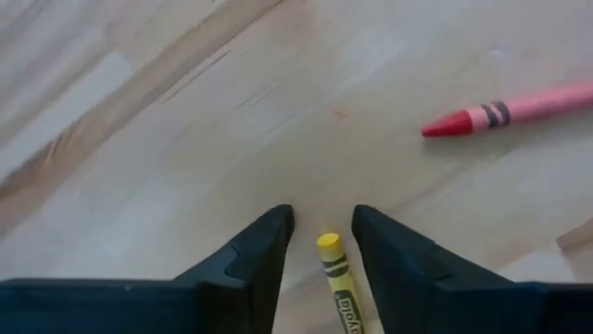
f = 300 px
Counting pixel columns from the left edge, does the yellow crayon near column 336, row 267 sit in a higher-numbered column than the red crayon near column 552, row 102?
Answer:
no
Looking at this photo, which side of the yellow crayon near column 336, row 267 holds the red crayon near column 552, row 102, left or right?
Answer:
right
